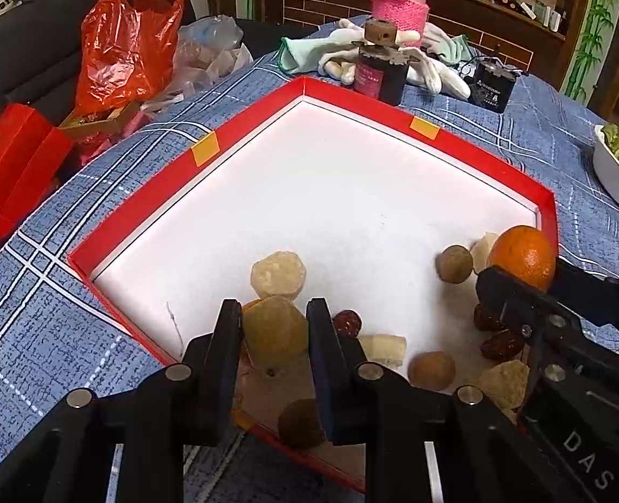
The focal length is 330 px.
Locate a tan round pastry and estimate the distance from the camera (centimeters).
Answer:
(276, 330), 11.4 centimeters

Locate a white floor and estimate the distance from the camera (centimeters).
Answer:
(235,149), 24.9 centimeters

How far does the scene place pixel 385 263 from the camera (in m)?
0.203

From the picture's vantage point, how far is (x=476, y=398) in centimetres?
7.1

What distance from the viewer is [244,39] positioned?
3.082ft

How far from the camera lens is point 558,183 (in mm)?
280

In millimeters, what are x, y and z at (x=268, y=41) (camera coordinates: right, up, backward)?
(-122, 691, -942)

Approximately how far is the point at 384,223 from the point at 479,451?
0.178 meters

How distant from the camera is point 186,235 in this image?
20.0 centimetres

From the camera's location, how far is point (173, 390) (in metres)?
0.073

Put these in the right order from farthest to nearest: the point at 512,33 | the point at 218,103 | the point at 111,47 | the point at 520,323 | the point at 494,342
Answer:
the point at 512,33 > the point at 111,47 > the point at 218,103 > the point at 494,342 > the point at 520,323

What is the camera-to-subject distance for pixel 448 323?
182 millimetres

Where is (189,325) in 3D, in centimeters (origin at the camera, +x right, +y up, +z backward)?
(-6.3, -4.1, -16.7)

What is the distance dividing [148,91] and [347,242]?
671 mm

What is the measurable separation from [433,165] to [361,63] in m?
0.137

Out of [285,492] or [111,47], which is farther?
[111,47]

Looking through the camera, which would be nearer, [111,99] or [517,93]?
[517,93]

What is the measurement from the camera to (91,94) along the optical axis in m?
0.580

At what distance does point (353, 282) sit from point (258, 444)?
0.104m
